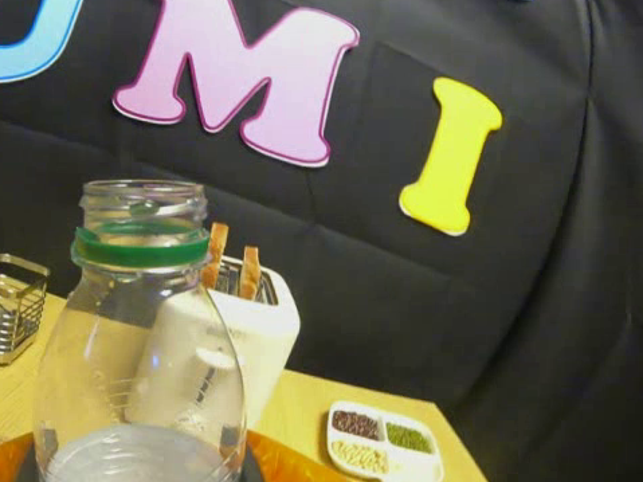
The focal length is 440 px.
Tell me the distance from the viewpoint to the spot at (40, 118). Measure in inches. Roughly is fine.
22 inches
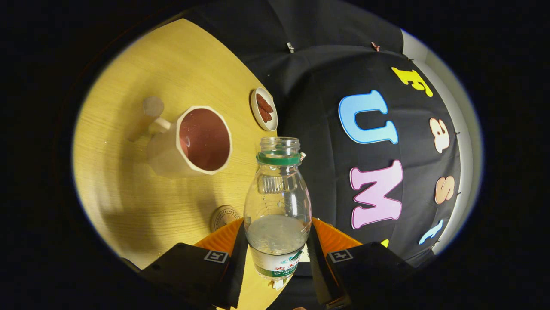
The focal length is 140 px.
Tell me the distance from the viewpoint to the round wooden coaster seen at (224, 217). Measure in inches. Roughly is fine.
9 inches
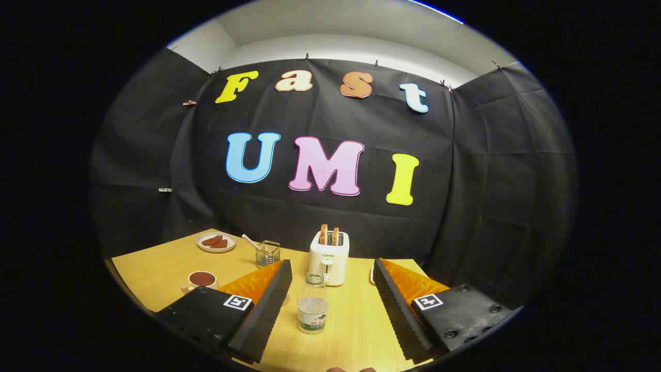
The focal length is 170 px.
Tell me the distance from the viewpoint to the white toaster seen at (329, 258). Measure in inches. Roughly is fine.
18 inches
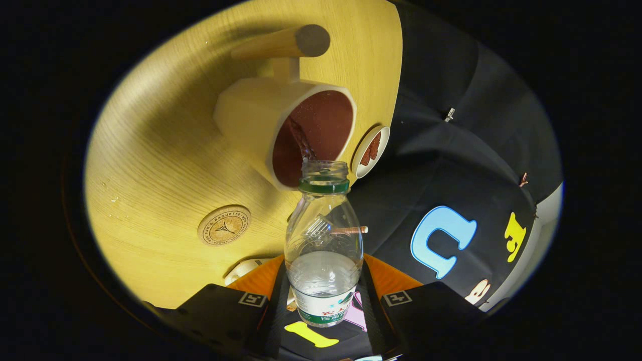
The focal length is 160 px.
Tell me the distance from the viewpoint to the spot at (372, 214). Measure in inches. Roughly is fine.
25 inches
